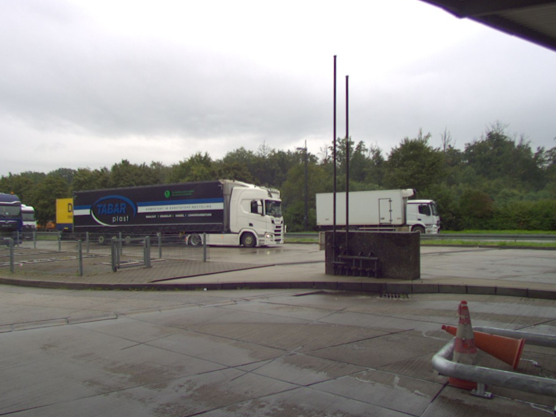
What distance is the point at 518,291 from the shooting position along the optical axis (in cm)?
865

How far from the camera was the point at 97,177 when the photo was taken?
2465 inches

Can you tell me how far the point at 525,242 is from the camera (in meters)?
25.5

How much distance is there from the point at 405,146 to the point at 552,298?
39.5 metres

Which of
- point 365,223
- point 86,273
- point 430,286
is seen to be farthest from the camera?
point 365,223

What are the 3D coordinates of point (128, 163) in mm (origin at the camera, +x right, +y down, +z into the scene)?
(-22757, -6669, 64019)

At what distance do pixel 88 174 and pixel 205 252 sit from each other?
54.6 m

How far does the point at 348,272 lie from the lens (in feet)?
34.2

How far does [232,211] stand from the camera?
84.9 feet

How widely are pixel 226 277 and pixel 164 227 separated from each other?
18.3 metres

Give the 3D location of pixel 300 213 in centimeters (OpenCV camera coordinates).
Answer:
(241, 55, 4742)

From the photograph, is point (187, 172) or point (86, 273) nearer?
point (86, 273)

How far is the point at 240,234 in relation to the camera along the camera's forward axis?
85.0 ft

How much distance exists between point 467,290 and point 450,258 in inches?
371

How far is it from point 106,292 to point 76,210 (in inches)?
984

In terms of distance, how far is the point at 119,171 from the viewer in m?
61.6

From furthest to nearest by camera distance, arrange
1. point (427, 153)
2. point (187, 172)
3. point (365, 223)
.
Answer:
point (187, 172) → point (427, 153) → point (365, 223)

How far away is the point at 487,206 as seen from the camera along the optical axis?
4184 centimetres

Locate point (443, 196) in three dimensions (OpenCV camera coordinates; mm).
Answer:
(15276, -1109, 41898)

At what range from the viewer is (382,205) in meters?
37.0

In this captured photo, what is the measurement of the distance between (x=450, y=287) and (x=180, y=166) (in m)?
50.8

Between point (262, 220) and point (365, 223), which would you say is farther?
point (365, 223)
